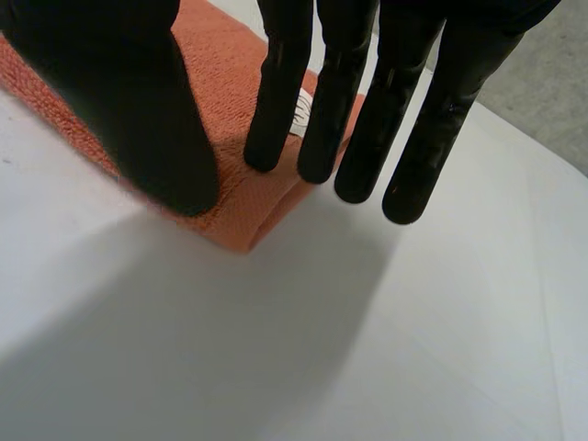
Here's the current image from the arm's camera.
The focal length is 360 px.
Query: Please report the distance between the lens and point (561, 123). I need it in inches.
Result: The camera is 21.2 inches from point (561, 123).
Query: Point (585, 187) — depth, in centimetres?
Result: Close to 44.7 centimetres.
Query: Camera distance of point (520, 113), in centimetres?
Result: About 55.5 centimetres from the camera.
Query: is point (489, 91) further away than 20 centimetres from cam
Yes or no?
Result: yes
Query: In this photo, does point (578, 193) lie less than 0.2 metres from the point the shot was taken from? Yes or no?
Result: no
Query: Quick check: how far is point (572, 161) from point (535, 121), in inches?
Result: About 3.3 inches, straight-line.
